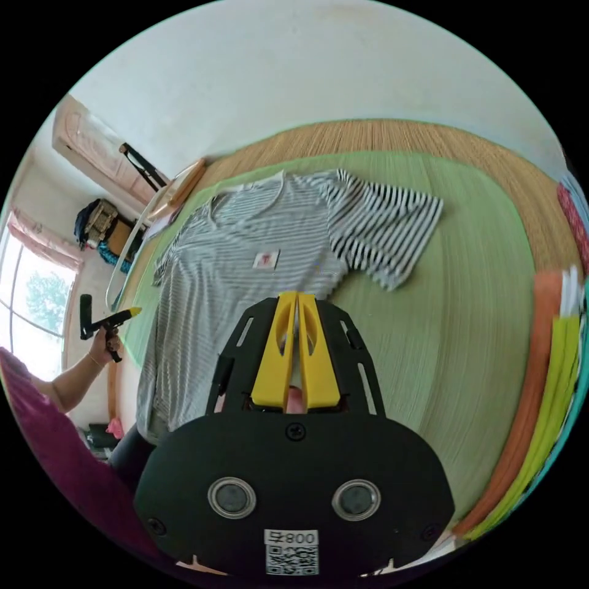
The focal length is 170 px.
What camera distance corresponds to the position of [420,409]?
0.16 metres

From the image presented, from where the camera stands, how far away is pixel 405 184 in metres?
0.27

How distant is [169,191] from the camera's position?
2.549ft

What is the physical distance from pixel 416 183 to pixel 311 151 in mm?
349

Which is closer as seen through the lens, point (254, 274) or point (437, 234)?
point (437, 234)

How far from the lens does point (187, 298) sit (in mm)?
407

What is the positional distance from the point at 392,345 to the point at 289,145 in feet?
2.35

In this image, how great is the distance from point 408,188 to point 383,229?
141 mm

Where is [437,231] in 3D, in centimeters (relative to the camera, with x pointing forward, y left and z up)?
(22.3, -24.1, 11.6)

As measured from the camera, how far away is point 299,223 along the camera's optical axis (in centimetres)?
33.7

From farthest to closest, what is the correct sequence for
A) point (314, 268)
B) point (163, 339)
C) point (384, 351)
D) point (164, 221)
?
point (164, 221) → point (163, 339) → point (314, 268) → point (384, 351)

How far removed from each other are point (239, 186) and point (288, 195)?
250 millimetres

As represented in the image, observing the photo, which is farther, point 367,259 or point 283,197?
point 283,197

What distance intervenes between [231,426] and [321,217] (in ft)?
1.14

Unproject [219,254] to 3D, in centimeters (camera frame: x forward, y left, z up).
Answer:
(41.1, 19.8, 11.5)

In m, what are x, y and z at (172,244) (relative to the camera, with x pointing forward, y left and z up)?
(0.580, 0.514, 0.226)

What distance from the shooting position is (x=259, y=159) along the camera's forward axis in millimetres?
536

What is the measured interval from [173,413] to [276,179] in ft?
2.24

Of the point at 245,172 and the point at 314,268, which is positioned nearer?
the point at 314,268

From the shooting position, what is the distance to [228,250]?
1.322ft

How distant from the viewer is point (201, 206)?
0.57m

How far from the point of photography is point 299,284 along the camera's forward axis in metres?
0.29

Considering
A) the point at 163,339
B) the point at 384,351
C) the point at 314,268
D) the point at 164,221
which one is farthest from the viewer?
the point at 164,221
